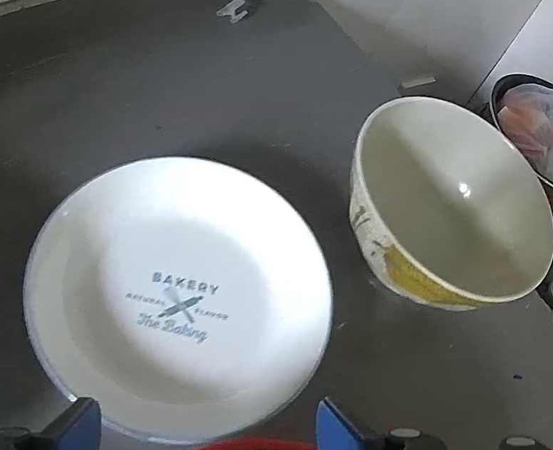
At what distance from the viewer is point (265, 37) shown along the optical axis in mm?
450

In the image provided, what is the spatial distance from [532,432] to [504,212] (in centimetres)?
15.7

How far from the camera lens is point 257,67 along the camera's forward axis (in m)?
0.43

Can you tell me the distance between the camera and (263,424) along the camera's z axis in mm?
285

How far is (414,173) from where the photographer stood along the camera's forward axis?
37.9cm

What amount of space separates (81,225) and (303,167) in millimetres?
167

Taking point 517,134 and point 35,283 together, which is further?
point 517,134

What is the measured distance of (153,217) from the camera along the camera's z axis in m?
0.32

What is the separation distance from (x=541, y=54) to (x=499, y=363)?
71.5 centimetres

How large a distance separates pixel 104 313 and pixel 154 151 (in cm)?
12.6

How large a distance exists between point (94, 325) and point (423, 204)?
0.819ft

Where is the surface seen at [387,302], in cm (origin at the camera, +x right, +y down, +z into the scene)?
(7.5, 5.0, 34.7)

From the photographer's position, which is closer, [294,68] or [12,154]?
[12,154]

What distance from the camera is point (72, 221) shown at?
0.29 meters

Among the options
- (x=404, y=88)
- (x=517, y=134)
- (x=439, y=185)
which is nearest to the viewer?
(x=439, y=185)

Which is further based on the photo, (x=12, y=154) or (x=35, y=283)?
(x=12, y=154)

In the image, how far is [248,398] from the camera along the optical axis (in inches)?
10.78

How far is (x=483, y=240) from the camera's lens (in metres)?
0.37

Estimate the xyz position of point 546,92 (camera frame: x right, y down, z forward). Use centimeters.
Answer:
(41.2, -20.6, 71.7)

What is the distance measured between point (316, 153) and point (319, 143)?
0.035 ft

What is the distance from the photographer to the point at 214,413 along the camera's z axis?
26.5 cm

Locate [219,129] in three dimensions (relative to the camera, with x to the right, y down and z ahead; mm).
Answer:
(-40, -70, 382)

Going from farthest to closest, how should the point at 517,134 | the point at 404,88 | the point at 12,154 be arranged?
the point at 404,88 > the point at 517,134 > the point at 12,154
